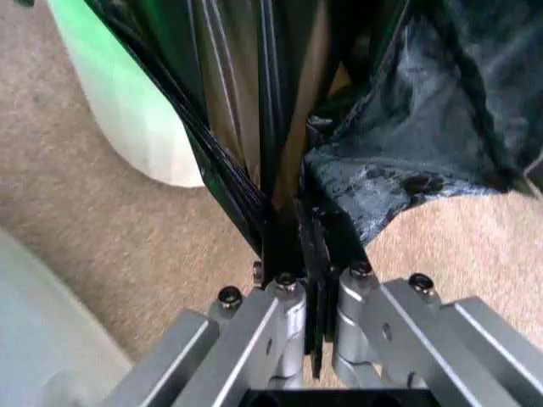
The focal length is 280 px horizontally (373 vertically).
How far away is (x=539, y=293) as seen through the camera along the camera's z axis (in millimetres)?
513

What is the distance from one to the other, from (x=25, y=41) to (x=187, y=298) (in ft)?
0.84

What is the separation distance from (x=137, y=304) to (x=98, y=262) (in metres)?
0.05

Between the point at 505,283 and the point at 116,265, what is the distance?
61.4 centimetres

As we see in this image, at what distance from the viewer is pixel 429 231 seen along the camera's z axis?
1.454 ft

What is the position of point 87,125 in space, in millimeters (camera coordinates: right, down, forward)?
(-186, -63, 284)

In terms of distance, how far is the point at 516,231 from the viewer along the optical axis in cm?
52.9

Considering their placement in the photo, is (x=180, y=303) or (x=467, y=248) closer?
(x=180, y=303)

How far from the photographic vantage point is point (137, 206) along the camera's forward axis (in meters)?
0.29

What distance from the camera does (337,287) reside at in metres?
0.09

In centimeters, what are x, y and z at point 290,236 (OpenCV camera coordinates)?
(1.0, 1.0, 11.8)

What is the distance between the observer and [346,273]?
0.299 ft

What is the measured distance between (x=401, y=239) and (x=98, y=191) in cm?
40.4

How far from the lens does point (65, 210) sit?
0.855ft

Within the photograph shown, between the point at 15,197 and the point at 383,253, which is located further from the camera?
the point at 383,253

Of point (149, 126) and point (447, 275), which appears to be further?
point (447, 275)

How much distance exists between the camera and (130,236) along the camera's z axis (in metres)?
0.28
